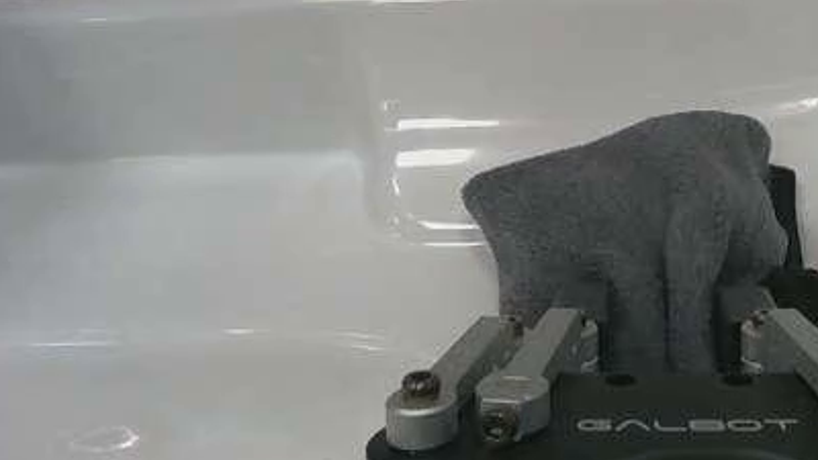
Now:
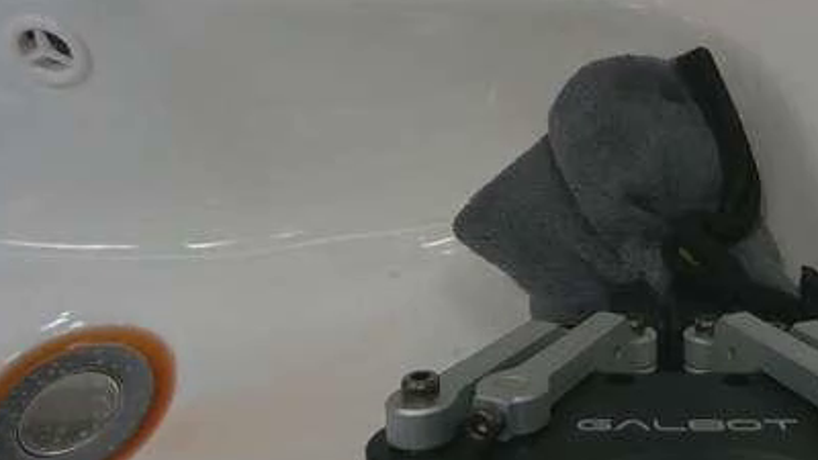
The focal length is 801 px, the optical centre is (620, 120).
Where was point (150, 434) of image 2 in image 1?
out of view
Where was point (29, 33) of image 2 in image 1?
out of view
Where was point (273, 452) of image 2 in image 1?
out of view
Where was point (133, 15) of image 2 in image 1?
out of view
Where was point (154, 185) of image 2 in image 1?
out of view
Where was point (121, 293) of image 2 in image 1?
out of view
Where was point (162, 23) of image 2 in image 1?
out of view
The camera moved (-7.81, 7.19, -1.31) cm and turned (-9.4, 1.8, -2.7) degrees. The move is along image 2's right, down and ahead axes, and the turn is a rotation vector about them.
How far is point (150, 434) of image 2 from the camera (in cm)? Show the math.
In image 1: out of view, so can't triangulate
Estimated depth ≈ 31.2 cm
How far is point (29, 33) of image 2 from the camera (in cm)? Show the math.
In image 1: out of view, so can't triangulate
Estimated depth ≈ 30.4 cm
